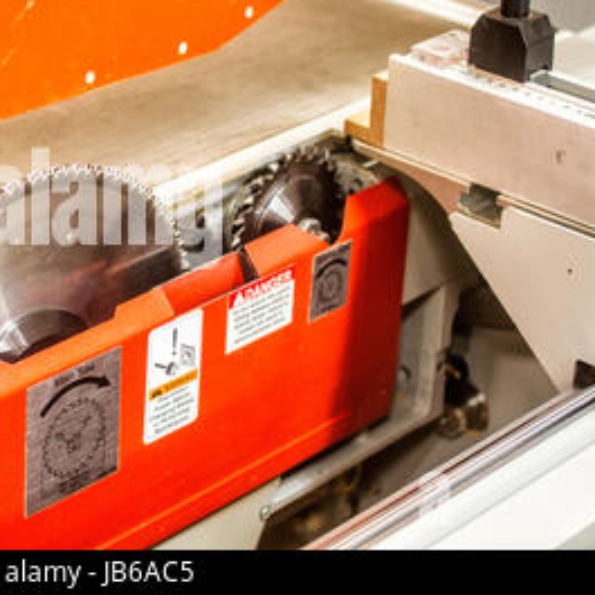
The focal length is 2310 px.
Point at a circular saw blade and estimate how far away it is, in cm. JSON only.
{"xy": [21, 279], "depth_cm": 171.9}
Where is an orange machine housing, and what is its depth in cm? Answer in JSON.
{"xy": [151, 483], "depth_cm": 183.4}
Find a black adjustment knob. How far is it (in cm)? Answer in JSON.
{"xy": [515, 19], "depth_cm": 180.1}
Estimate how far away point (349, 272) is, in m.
1.910
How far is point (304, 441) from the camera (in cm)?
198.0
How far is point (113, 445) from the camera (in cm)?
177.6
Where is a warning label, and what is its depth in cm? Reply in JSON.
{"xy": [174, 376], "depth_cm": 178.2}
